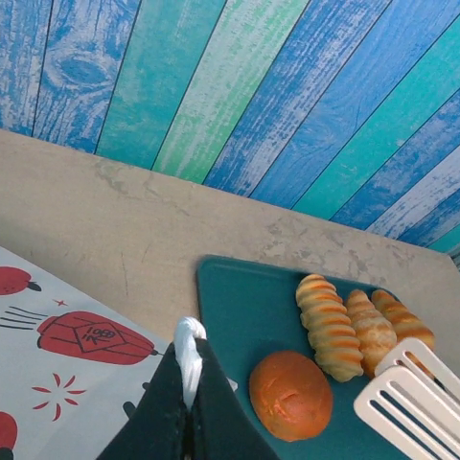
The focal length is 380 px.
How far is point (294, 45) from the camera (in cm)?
49.1
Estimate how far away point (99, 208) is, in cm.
50.7
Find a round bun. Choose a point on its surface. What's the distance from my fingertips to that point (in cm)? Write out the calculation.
Where the fingertips would meet: pixel (189, 360), depth ≈ 9.5 cm
Round bun: pixel (290, 395), depth ≈ 38.7 cm
Forward = object depth - fingertip depth = 38.7 - 9.5 = 29.2 cm
Right of the fingertips ≈ 10.8 cm
Down from the fingertips ≈ 13.8 cm
Total distance = sqrt(forward^2 + right^2 + down^2) = sqrt(29.2^2 + 10.8^2 + 13.8^2) = 34.1 cm
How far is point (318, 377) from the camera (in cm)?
41.1
